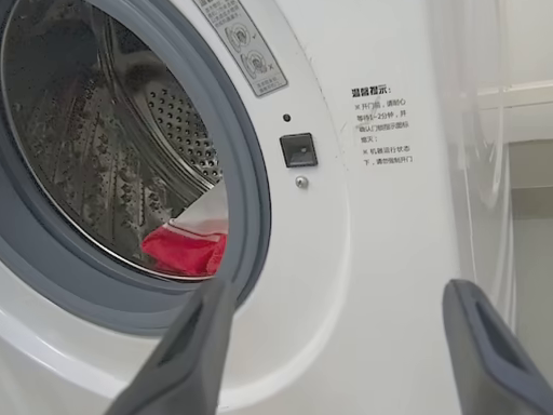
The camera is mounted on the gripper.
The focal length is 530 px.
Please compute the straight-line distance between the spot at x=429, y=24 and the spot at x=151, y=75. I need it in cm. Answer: 47.5 cm
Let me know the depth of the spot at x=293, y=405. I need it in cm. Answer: 41.7 cm
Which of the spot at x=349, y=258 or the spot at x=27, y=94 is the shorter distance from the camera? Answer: The spot at x=349, y=258
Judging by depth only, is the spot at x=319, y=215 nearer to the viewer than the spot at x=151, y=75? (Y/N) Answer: Y
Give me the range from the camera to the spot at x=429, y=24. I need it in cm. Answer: 24.5 cm
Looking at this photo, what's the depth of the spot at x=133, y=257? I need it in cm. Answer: 55.4 cm
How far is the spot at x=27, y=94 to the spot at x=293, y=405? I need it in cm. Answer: 38.5 cm
